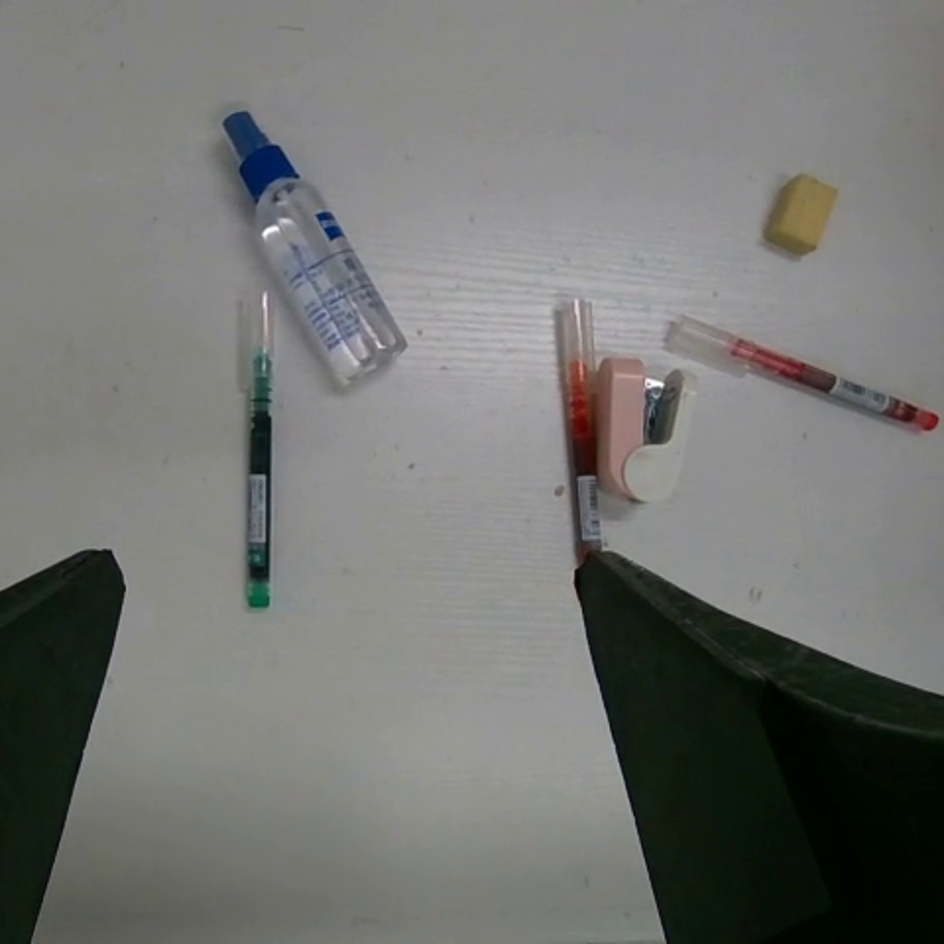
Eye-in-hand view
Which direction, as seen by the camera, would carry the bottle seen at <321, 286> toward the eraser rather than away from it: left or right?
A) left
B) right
B
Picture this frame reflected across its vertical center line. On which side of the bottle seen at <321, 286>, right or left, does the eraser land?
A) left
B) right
A
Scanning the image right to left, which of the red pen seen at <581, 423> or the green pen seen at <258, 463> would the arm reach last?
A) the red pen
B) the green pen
B
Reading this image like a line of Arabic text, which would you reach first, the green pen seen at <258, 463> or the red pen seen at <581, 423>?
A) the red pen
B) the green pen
A
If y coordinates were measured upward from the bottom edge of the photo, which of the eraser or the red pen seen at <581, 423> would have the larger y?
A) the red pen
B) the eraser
B
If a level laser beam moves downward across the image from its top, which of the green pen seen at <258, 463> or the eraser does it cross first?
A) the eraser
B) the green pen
A
